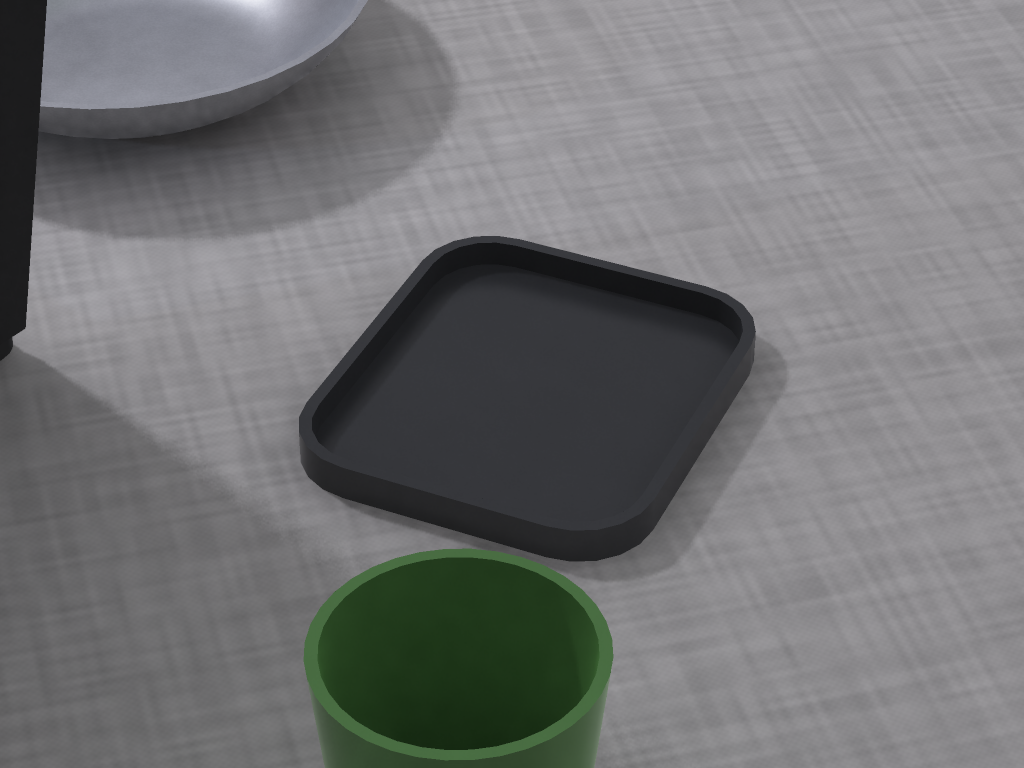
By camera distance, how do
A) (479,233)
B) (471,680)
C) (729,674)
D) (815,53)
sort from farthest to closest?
(815,53) → (479,233) → (729,674) → (471,680)

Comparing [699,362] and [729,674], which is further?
[699,362]

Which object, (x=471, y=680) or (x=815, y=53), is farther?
(x=815, y=53)

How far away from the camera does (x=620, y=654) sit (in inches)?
29.69

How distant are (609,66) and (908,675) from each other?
0.318 m

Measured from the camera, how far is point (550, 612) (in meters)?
0.633

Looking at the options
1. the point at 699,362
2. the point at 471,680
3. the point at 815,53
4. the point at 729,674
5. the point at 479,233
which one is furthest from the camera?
the point at 815,53

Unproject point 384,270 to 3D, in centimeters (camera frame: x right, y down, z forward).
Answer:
(-4.0, -3.6, 89.5)

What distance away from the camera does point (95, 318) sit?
874 millimetres

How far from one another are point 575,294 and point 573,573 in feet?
0.419

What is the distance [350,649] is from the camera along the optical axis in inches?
24.87

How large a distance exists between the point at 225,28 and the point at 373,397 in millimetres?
222

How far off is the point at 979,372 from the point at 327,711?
12.69 inches

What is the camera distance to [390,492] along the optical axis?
79.6 centimetres

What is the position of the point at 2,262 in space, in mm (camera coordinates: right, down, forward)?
(-149, -35, 824)

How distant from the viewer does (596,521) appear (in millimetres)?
780

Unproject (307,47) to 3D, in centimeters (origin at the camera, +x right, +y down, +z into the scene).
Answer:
(-7.1, -11.6, 97.7)

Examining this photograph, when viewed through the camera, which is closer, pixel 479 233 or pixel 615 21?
pixel 479 233

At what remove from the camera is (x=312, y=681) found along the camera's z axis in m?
0.603

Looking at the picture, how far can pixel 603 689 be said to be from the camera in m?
0.601

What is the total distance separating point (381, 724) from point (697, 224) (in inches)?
12.16

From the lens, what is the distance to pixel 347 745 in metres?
0.596

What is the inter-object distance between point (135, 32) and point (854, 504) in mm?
345
